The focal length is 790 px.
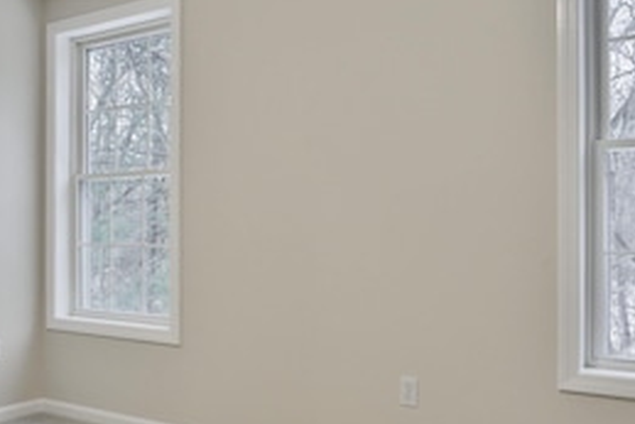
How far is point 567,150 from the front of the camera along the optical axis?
9.65 ft

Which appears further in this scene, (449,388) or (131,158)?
(131,158)

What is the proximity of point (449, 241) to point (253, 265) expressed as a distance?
96 centimetres

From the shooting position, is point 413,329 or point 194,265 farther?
point 194,265

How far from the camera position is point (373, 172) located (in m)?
3.35

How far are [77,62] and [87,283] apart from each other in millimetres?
1281

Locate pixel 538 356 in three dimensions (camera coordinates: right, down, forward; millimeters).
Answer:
(789, 530, 3003)

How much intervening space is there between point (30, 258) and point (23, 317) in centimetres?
34

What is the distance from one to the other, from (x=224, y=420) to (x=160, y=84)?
1774 mm

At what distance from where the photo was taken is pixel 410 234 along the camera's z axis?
3.26 m

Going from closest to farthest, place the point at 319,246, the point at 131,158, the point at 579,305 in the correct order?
the point at 579,305
the point at 319,246
the point at 131,158

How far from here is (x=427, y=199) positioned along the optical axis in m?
3.22

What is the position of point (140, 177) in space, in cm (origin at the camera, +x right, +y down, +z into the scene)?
(-96, -18, 419)

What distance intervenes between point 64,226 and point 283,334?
1.63 meters

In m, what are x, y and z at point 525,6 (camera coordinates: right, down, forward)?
(0.75, -0.75, 3.04)

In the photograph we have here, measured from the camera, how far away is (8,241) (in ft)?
14.0

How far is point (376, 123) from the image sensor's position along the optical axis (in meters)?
3.35

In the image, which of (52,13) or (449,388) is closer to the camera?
(449,388)

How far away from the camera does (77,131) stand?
177 inches

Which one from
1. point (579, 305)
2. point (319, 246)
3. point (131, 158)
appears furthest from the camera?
point (131, 158)

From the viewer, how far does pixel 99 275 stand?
4424 mm

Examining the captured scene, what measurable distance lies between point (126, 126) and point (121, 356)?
126cm

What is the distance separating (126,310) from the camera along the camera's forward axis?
427cm
